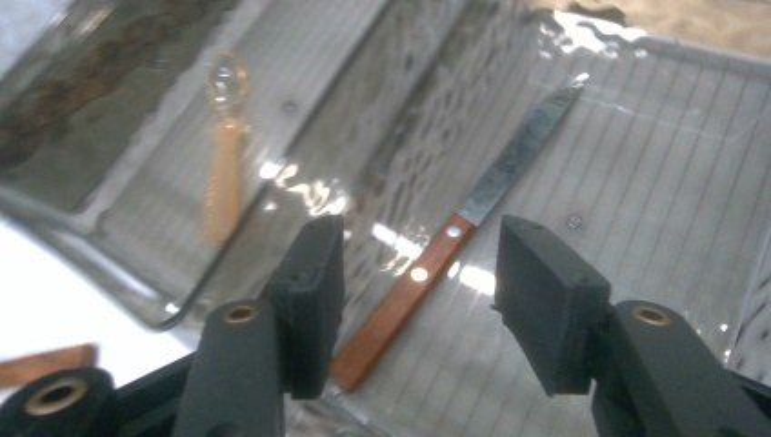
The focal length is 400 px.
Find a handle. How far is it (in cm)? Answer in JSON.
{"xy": [222, 190], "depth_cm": 23.1}
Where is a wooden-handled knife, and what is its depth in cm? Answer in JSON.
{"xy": [355, 361], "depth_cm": 18.0}
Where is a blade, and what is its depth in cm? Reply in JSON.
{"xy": [515, 159], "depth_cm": 20.8}
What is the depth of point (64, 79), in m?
0.216
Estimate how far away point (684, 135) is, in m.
0.201
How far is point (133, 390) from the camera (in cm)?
6.1
